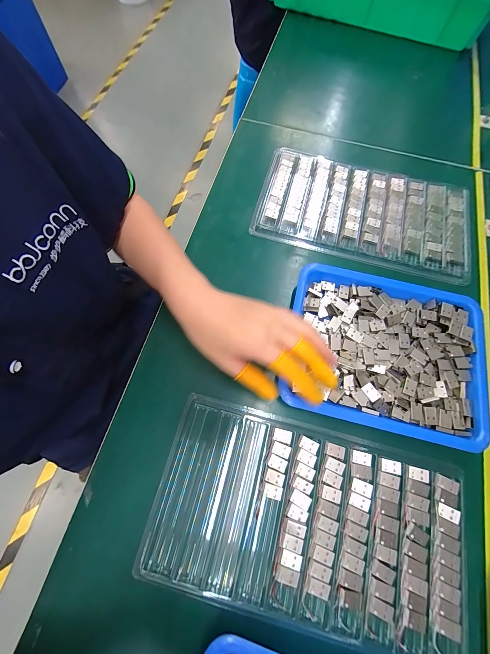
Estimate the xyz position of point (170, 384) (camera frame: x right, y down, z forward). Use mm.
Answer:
(-93, 71, 320)

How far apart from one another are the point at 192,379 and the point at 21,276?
0.195 meters

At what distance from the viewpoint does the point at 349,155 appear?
437 millimetres

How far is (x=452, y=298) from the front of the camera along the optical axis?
301 millimetres

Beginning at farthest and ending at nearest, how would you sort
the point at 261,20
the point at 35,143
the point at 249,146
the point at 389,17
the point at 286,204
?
1. the point at 261,20
2. the point at 389,17
3. the point at 249,146
4. the point at 286,204
5. the point at 35,143

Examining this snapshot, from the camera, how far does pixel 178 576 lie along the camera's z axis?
0.754 ft

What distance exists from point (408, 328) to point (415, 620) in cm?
26.7

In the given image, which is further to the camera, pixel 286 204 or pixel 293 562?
pixel 286 204

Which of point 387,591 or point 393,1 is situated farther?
point 393,1

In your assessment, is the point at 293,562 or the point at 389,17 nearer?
the point at 293,562

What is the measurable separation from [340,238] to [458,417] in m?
0.251

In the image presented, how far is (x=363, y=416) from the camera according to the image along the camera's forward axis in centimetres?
26.2

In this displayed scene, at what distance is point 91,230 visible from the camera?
243mm

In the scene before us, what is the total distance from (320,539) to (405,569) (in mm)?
79

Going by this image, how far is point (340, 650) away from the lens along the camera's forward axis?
0.721ft

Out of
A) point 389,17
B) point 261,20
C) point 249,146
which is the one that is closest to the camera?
point 249,146

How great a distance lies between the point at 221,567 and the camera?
23.5 cm

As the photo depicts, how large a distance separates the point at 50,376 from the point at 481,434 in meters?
0.429

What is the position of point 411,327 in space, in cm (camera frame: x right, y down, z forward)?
(19.6, 0.0, 30.1)

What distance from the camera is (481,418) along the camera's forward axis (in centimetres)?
26.5

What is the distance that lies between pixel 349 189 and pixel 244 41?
0.986 metres

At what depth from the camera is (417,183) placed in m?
0.378

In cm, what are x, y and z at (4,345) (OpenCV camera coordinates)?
(-18.2, 1.4, 19.5)
